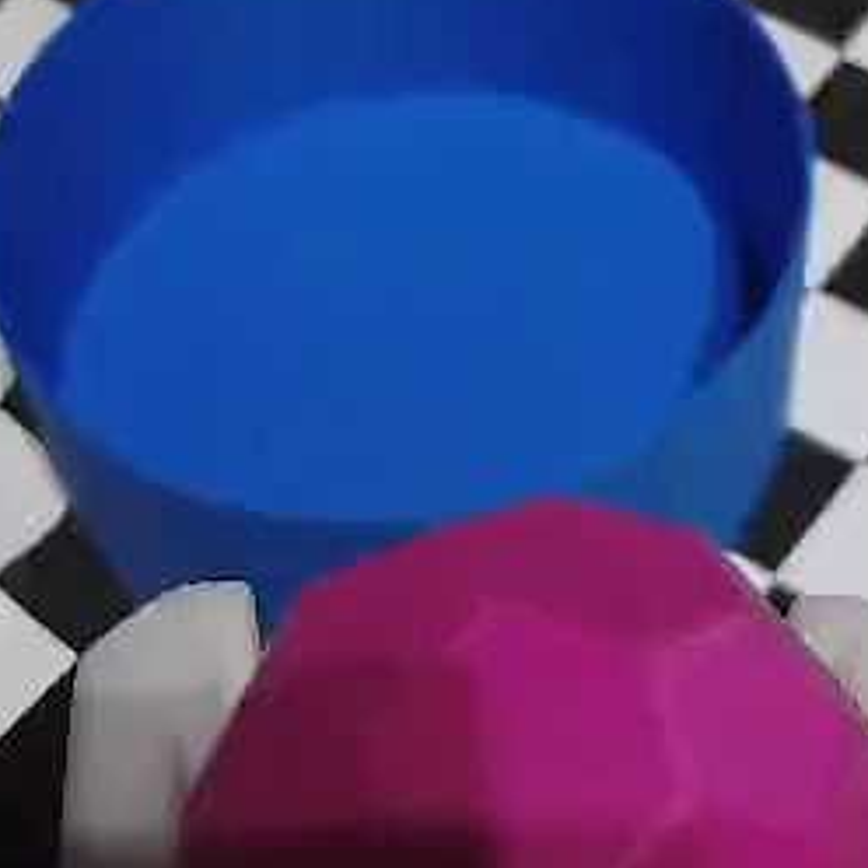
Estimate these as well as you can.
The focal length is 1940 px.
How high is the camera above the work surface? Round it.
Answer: The camera is at 8in.
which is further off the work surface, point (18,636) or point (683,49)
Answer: It's point (683,49).
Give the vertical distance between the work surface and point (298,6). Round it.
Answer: It's 1in up.
